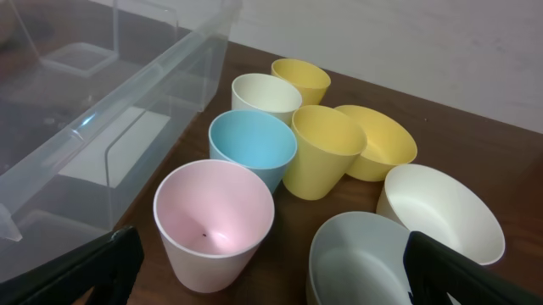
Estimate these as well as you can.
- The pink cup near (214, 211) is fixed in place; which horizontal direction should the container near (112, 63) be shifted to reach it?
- Right.
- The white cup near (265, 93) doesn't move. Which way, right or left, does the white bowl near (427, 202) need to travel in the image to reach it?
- Left.
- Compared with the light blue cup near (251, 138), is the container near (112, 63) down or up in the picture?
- Up.
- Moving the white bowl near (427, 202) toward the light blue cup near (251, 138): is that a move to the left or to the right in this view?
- Left.
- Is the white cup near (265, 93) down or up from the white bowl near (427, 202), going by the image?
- Up.
